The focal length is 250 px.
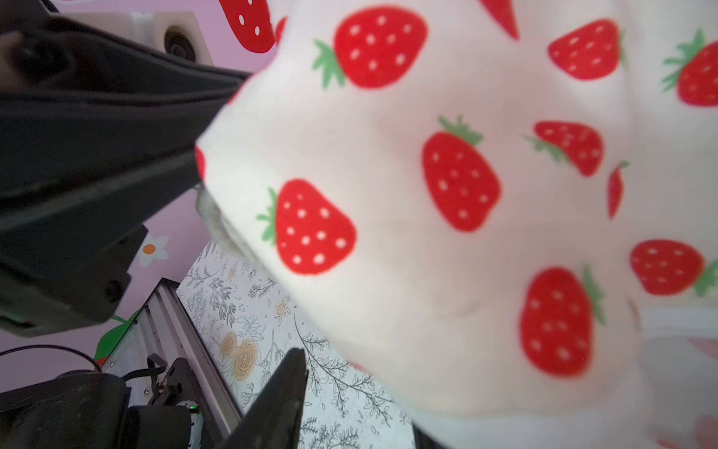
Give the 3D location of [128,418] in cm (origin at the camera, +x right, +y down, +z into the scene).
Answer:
(-20.5, 16.6, 22.7)

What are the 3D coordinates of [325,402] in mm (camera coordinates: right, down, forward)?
(-25, 147, 221)

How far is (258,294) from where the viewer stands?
333 millimetres

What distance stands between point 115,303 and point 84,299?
0.010 metres

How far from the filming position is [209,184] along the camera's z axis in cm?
5.7

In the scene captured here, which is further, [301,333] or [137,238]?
[301,333]

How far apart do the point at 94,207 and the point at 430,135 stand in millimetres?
82

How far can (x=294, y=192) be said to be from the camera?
0.163ft

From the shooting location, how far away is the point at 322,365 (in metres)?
0.238

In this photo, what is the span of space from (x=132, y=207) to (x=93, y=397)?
0.823 ft

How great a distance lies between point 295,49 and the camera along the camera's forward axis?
0.052m

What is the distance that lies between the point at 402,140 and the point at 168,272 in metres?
0.588

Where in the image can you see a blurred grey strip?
(217, 221)

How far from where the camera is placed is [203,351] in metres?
0.334

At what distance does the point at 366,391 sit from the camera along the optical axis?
20.6 cm

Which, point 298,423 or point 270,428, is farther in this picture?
point 298,423

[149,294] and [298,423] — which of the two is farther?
[149,294]

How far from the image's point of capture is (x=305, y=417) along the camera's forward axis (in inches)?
8.79
